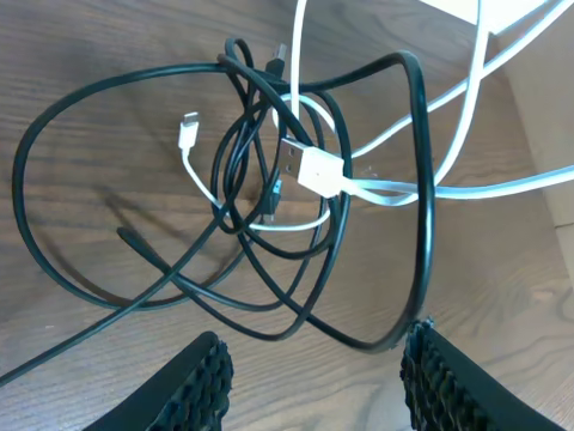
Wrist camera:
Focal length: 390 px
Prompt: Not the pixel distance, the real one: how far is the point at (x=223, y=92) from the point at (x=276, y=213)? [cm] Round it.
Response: I get 12 cm.

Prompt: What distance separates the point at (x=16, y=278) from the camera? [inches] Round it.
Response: 10 in.

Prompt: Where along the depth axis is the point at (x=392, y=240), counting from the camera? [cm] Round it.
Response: Roughly 45 cm.

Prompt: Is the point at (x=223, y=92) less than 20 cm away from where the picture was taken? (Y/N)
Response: N

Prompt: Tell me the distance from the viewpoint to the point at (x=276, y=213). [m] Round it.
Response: Approximately 0.37 m.

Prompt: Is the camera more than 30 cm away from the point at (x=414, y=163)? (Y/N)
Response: Y

